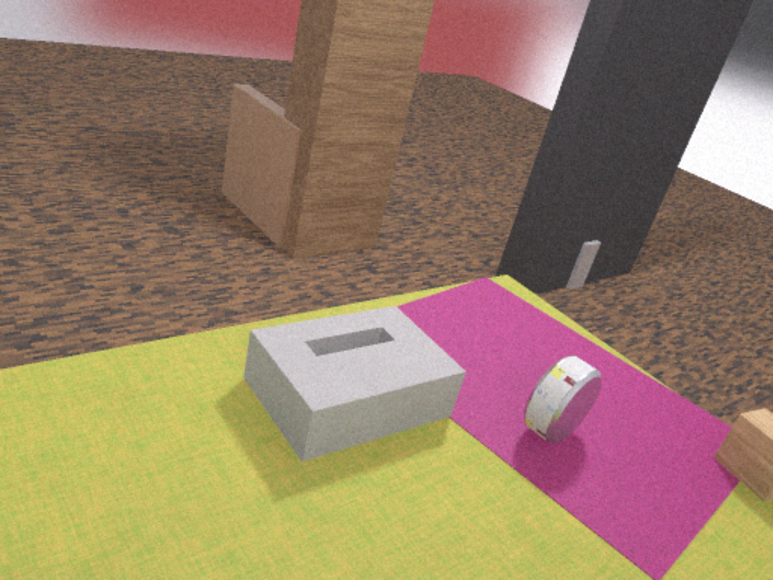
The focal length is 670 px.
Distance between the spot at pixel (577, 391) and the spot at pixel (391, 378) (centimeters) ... 17 cm
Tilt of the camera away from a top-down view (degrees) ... 62°
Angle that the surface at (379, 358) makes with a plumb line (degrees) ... 90°
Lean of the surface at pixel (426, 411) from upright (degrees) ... 0°
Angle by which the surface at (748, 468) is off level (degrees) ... 90°
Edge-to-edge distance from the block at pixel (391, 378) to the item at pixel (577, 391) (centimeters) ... 6 cm
